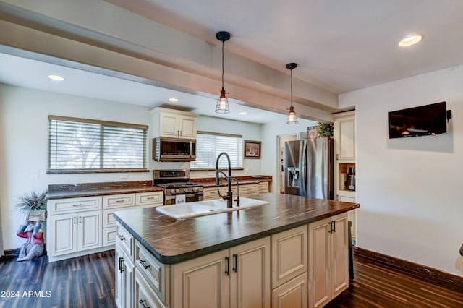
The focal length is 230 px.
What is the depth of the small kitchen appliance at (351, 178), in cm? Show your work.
Endpoints: (350, 166), (350, 190)
True size ~ 40.6 cm
Apparent size = 190 - 166 = 24 px
Depth = focal length * true size / apparent size = 230 * 40.6 / 24 = 389.1 cm
